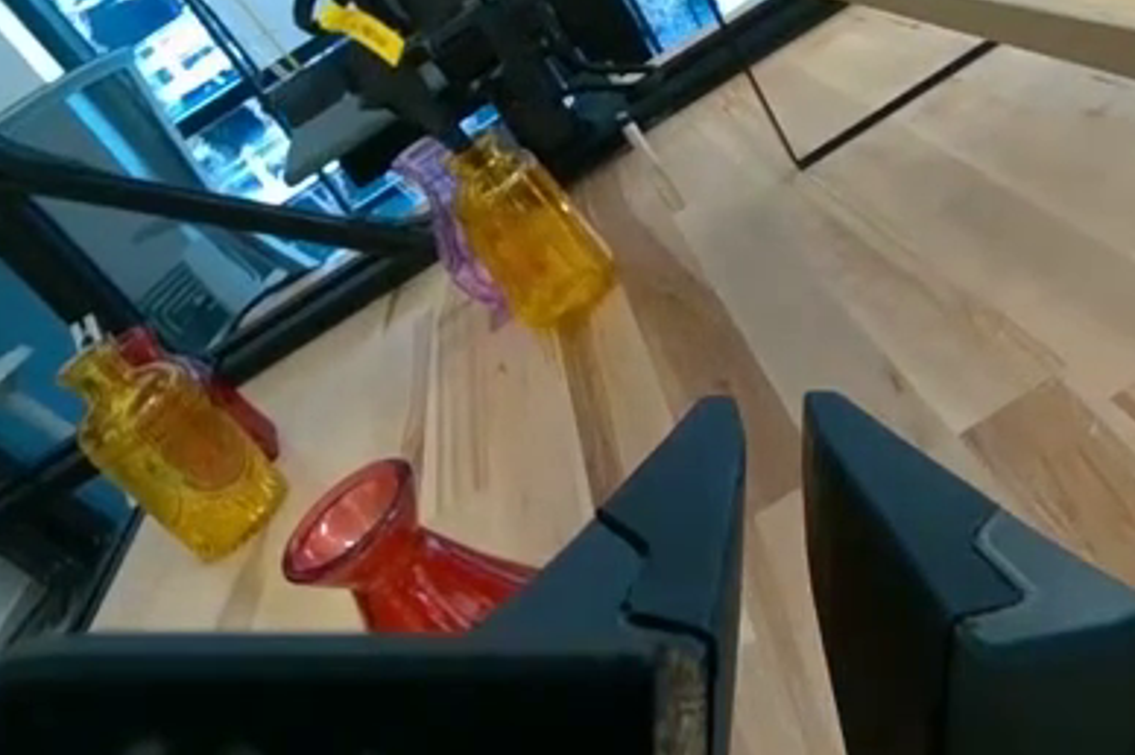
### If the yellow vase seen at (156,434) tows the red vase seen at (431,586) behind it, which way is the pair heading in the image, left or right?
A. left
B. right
A. left

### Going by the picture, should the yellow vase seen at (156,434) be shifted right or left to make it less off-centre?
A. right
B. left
A. right

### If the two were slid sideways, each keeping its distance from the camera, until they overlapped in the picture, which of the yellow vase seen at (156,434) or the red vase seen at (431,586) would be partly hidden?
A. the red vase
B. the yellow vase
B. the yellow vase

